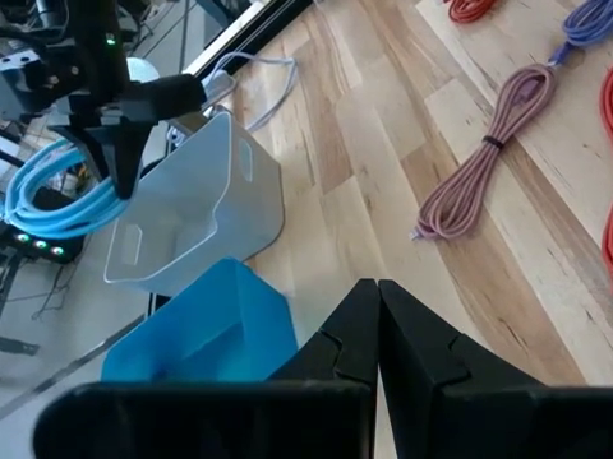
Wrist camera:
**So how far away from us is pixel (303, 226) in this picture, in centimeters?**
41.6 centimeters.

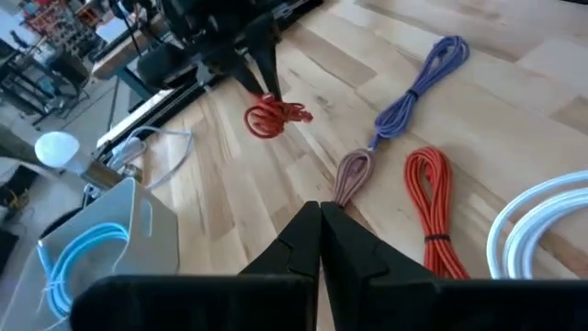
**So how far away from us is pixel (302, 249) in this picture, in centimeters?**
6.9 centimeters.

